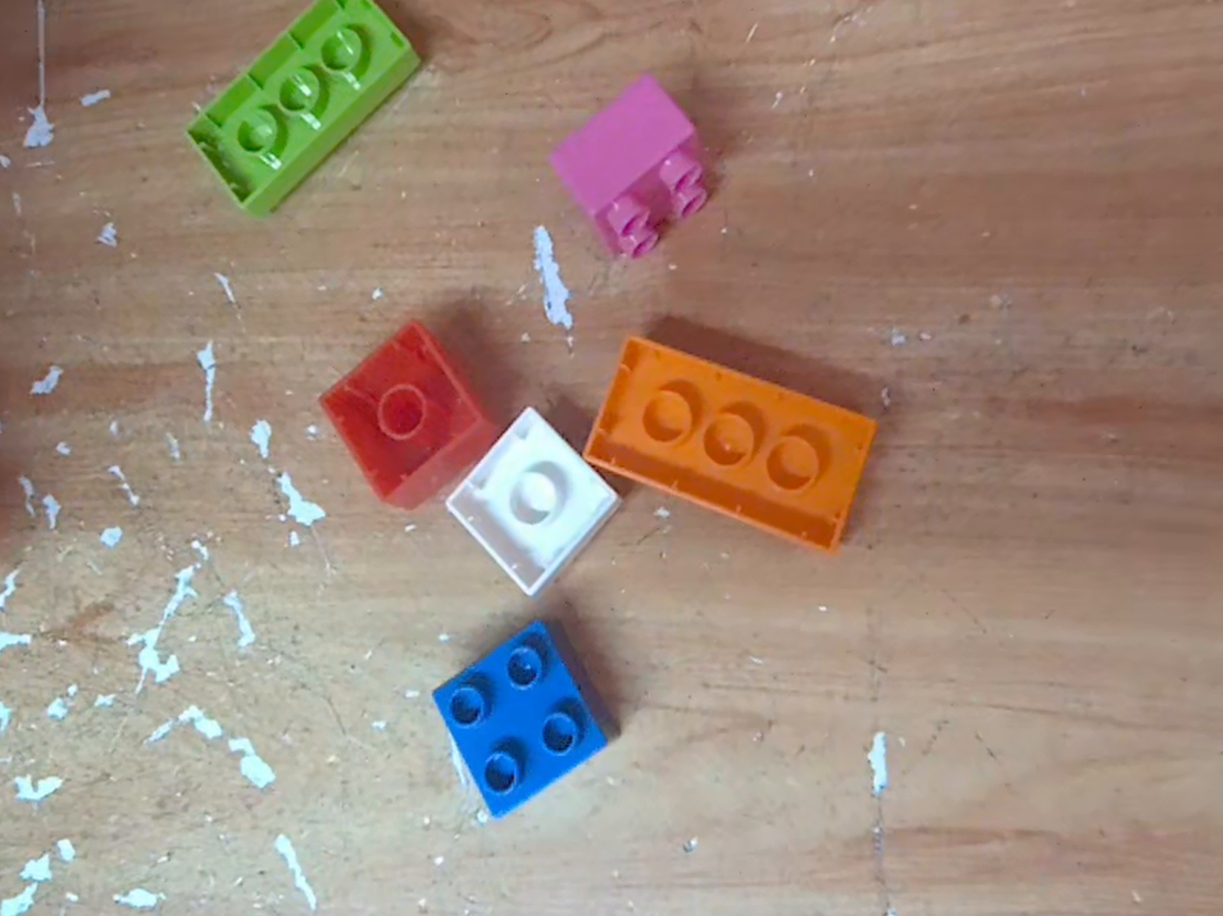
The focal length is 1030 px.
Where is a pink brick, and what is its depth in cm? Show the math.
Location: (625, 164)
Endpoints: (586, 210), (692, 125)
Size in pixels = sqrt((692 - 586)**2 + (210 - 125)**2) = 136 px
True size ~ 3.1 cm
Distance = focal length * true size / size in pixels = 1030 * 3.1 / 136 = 23.5 cm
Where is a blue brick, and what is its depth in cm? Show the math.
Location: (513, 704)
Endpoints: (459, 759), (579, 679)
Size in pixels = sqrt((579 - 459)**2 + (759 - 679)**2) = 144 px
True size ~ 3.3 cm
Distance = focal length * true size / size in pixels = 1030 * 3.3 / 144 = 23.6 cm
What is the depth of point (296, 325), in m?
0.291
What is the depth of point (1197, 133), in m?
0.252
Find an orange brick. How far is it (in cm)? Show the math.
Location: (706, 431)
Endpoints: (606, 397), (857, 488)
Size in pixels = sqrt((857 - 606)**2 + (488 - 397)**2) = 267 px
True size ~ 6.5 cm
Distance = focal length * true size / size in pixels = 1030 * 6.5 / 267 = 25.1 cm
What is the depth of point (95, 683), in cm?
28.5
